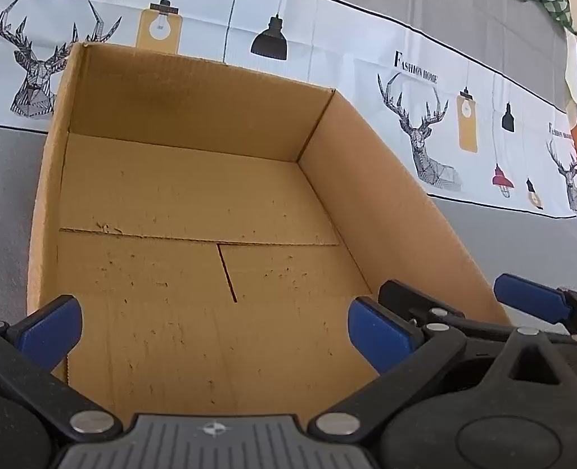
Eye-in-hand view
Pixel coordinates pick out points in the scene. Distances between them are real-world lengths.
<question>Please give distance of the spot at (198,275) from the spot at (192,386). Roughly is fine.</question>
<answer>about 0.10 m</answer>
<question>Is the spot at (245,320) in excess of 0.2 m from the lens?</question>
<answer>yes</answer>
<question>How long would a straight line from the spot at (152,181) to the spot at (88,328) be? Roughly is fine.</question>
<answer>about 0.17 m</answer>
